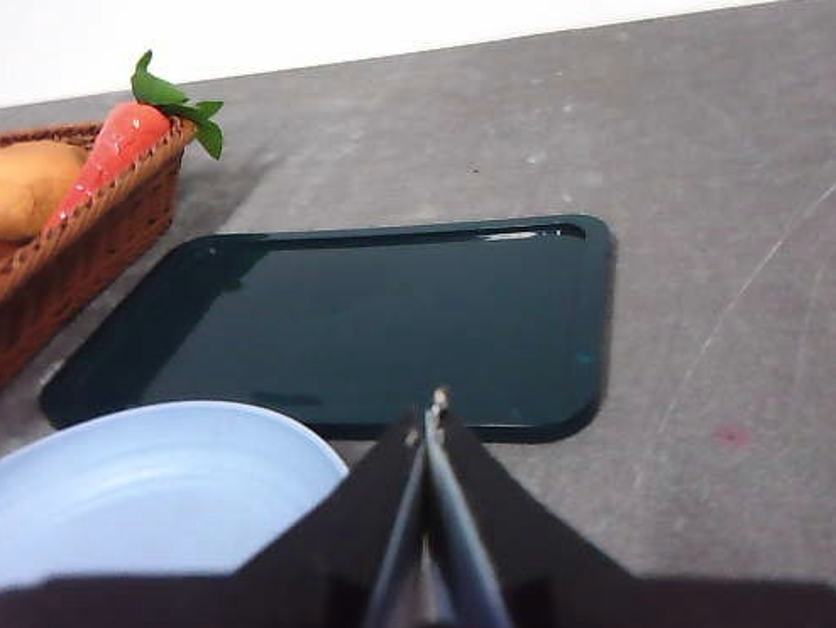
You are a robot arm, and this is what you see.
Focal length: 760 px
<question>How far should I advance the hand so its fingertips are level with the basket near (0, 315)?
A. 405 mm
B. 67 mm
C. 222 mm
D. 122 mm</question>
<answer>C. 222 mm</answer>
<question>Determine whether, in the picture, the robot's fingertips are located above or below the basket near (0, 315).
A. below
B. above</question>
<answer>A. below</answer>
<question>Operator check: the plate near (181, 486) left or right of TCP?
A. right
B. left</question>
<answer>B. left</answer>
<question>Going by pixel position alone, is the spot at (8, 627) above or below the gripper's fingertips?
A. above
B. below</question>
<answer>B. below</answer>
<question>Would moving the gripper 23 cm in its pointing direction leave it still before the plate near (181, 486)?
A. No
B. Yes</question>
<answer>A. No</answer>
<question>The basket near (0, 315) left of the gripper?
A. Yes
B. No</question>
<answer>A. Yes</answer>
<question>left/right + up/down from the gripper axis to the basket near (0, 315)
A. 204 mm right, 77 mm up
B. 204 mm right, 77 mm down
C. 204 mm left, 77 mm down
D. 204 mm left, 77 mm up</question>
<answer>C. 204 mm left, 77 mm down</answer>
